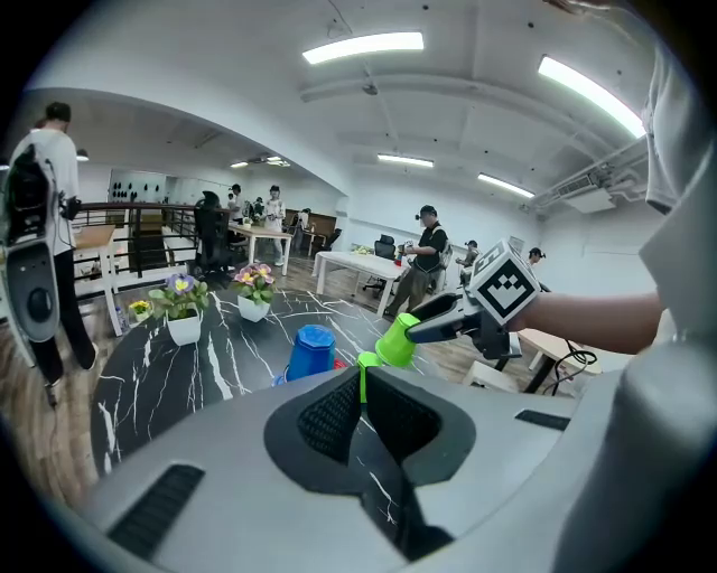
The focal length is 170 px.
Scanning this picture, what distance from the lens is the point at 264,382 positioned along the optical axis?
0.863 ft

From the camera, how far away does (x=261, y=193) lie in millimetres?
4734

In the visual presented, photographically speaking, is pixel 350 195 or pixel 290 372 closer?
pixel 290 372

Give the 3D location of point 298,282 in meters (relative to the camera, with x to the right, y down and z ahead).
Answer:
(-1.037, -0.044, 2.764)

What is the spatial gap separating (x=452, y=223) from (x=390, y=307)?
312.1 cm

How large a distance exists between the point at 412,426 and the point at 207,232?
2.20m

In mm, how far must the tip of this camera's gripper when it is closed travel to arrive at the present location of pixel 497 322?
172

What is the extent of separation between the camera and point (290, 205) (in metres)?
4.93

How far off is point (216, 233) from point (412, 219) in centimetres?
425.1

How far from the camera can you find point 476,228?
3.78 m

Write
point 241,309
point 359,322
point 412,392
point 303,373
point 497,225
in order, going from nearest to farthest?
point 412,392 → point 303,373 → point 241,309 → point 359,322 → point 497,225

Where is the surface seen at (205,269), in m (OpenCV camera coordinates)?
(-1.760, -0.183, 1.537)

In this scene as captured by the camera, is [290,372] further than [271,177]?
No

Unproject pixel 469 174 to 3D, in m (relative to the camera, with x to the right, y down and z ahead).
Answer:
(2.635, -2.678, 3.224)

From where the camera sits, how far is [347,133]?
311.4 cm

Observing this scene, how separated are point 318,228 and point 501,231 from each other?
5205 millimetres

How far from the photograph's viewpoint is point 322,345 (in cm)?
18.7

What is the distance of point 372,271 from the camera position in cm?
154.9

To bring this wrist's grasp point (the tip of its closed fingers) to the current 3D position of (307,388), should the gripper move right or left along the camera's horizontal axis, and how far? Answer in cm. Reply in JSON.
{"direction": "left", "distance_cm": 3.4}

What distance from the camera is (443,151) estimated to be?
2.90 metres

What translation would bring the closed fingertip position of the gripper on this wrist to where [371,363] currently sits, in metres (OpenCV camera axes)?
(0.012, 0.086, 0.176)

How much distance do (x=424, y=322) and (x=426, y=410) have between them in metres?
0.19

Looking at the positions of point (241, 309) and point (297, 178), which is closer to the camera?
point (241, 309)

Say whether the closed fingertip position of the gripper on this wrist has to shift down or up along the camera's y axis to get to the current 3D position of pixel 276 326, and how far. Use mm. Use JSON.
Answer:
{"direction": "down", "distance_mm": 60}

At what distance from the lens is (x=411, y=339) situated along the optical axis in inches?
9.71

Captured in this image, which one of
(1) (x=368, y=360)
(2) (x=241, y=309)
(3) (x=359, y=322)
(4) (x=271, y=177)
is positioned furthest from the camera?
(4) (x=271, y=177)

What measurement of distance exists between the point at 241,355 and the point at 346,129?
4487mm
